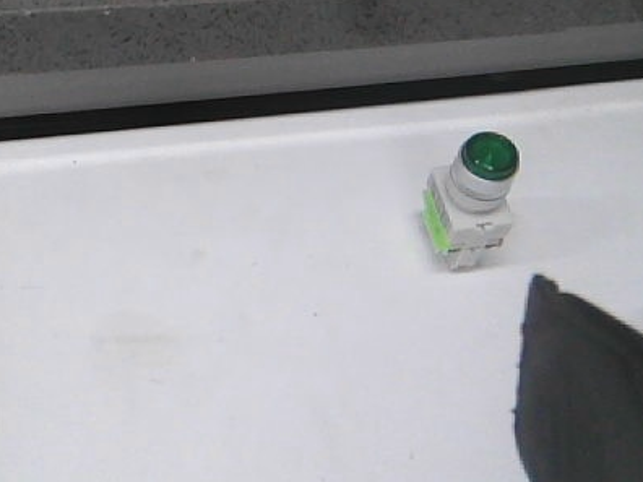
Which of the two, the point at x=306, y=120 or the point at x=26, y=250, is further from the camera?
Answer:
the point at x=306, y=120
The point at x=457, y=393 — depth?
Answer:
37.9 centimetres
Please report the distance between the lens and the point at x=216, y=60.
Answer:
40.1 centimetres
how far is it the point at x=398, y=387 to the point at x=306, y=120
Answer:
16.0 centimetres
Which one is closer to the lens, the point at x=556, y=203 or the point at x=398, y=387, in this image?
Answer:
the point at x=398, y=387
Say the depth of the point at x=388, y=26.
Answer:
39.7 centimetres
